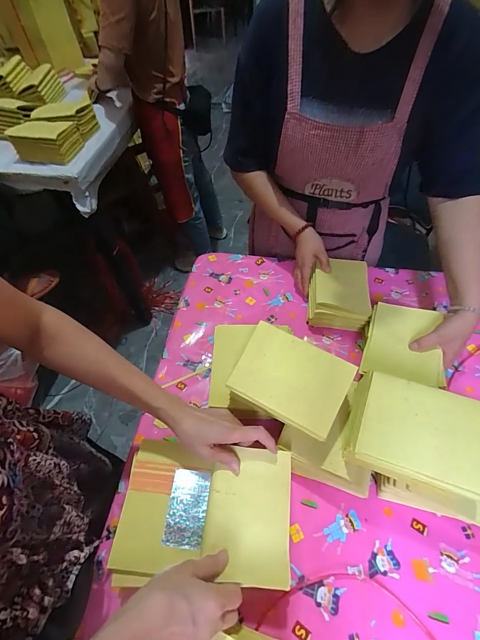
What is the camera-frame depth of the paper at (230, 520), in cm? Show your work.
Edge pixels: (118, 522), (289, 522)
Physical size parallel to the image plane ≈ 23.9 cm
Size in pixels = 289 − 118 = 171 px
Focal length ≈ 300 px
Depth = focal length × physical size / size in pixels = 300 × 23.9 / 171 = 41.9 cm
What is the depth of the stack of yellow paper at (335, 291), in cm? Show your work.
Edge pixels: (339, 259), (339, 329)
Physical size parallel to the image plane ≈ 15.8 cm
Size in pixels = 329 − 259 = 70 px
Depth = focal length × physical size / size in pixels = 300 × 15.8 / 70 = 67.7 cm
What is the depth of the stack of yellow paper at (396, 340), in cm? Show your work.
Edge pixels: (359, 367), (446, 382)
Physical size parallel to the image plane ≈ 16.7 cm
Size in pixels = √((446 − 359)² + (382 − 367)²) = 88 px
Depth = focal length × physical size / size in pixels = 300 × 16.7 / 88 = 56.9 cm
